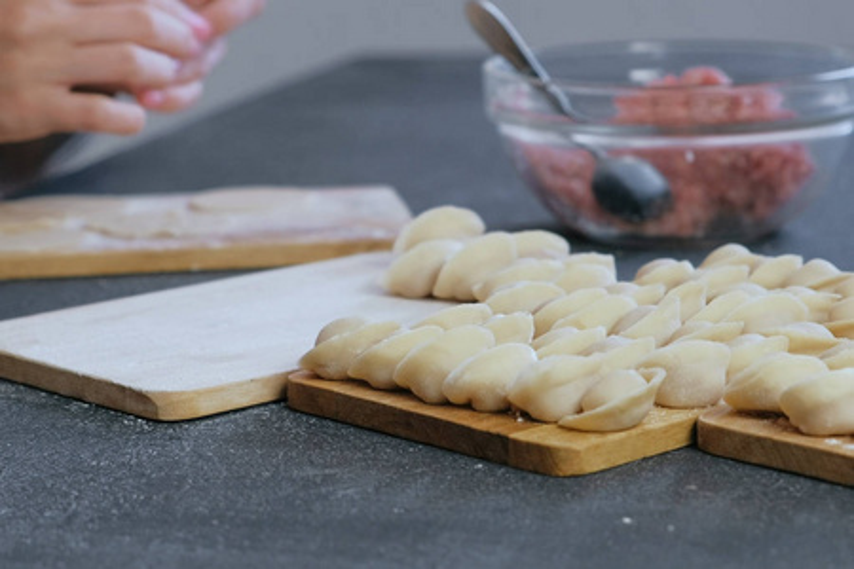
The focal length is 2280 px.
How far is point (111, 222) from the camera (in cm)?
158.0
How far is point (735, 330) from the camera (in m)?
1.137
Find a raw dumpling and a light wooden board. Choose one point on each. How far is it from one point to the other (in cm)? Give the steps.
Raw dumpling: at (617, 401), depth ≈ 104.6 cm
Light wooden board: at (490, 429), depth ≈ 105.9 cm
Gap across the image ≈ 6.0 cm
Depth gap = 105.9 - 104.6 = 1.3 cm
Distance = √(gap across the image² + depth gap²) = √(6.0² + 1.3²) = 6.1 cm
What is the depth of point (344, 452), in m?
1.077
